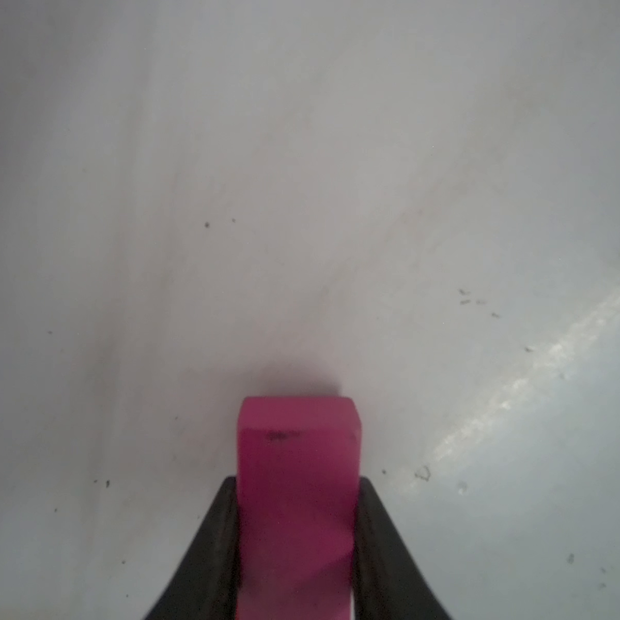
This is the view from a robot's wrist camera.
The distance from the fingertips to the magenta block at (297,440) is 28 mm.
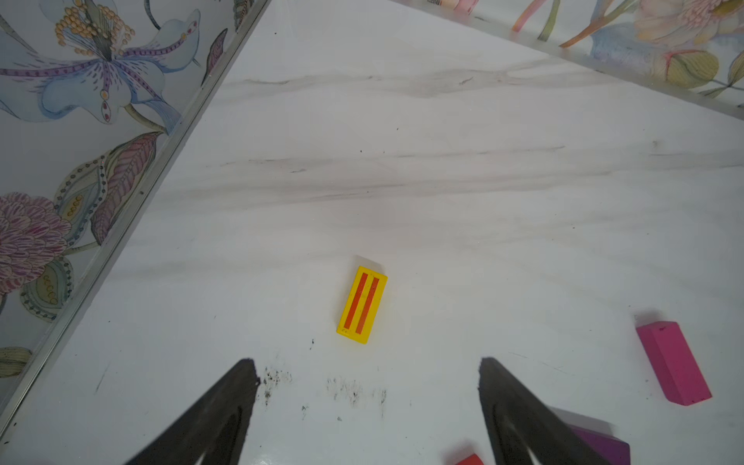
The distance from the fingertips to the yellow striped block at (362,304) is 136 mm.
